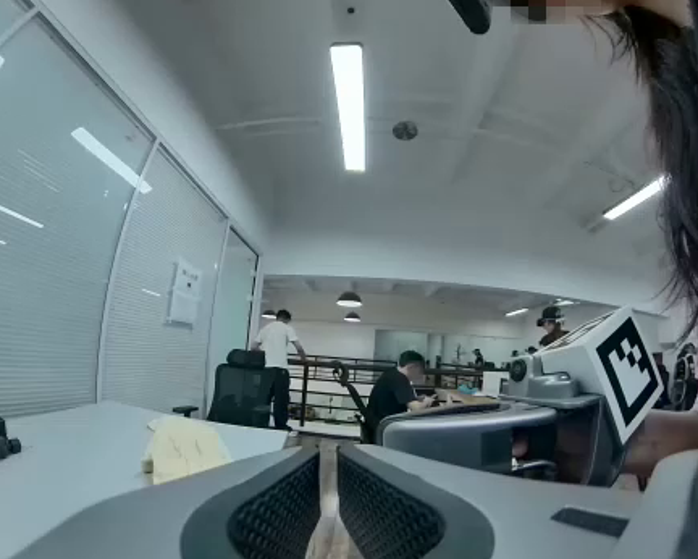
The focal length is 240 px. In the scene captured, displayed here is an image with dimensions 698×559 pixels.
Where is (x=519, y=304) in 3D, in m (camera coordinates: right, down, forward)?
(3.394, 0.375, 4.421)

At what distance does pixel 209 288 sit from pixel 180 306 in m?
0.421

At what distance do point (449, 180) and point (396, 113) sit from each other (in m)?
1.439

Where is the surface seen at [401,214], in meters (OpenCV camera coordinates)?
(0.734, -0.924, 3.457)

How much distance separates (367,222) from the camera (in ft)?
11.273

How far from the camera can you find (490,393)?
210.9 cm

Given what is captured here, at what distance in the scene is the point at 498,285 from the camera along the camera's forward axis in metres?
3.159

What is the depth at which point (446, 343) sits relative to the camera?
4.249 m

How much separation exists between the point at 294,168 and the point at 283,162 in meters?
0.185

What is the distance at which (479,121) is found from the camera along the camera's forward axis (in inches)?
84.79

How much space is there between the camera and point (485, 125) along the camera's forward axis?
2.219m

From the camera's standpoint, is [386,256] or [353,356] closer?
[386,256]

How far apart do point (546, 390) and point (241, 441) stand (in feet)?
3.119

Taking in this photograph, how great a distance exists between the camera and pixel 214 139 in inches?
75.95

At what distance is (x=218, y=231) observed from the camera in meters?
2.131

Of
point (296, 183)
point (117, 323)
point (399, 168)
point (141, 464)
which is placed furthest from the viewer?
point (296, 183)

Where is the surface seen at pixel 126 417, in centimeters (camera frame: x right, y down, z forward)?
(-95.9, 55.6, 69.0)

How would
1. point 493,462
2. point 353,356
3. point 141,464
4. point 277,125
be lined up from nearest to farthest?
point 493,462 < point 141,464 < point 277,125 < point 353,356

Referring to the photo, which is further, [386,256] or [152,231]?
[386,256]

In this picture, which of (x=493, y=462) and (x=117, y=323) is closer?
(x=493, y=462)

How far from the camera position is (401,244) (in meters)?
3.326

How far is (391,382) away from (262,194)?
108.79 inches

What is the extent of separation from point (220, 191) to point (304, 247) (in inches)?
56.03
